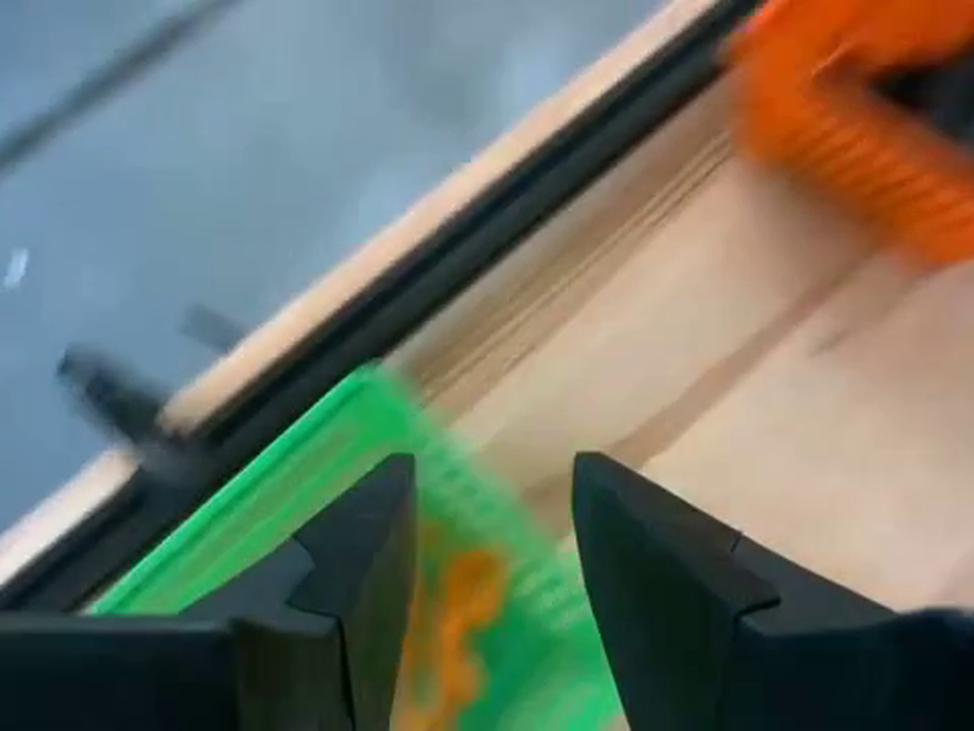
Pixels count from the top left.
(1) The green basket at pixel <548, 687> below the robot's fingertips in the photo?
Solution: yes
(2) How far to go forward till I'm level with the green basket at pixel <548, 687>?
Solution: roughly 6.3 centimeters
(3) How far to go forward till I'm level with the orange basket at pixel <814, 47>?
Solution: roughly 15.7 centimeters
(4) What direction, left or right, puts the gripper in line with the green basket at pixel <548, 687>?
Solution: right
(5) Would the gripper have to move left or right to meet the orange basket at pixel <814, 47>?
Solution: right
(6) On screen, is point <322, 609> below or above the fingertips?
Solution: below
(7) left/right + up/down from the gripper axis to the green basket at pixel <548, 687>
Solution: right 2.3 centimeters, then down 10.9 centimeters
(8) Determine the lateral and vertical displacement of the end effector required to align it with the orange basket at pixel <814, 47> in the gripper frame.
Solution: right 12.0 centimeters, then up 8.4 centimeters
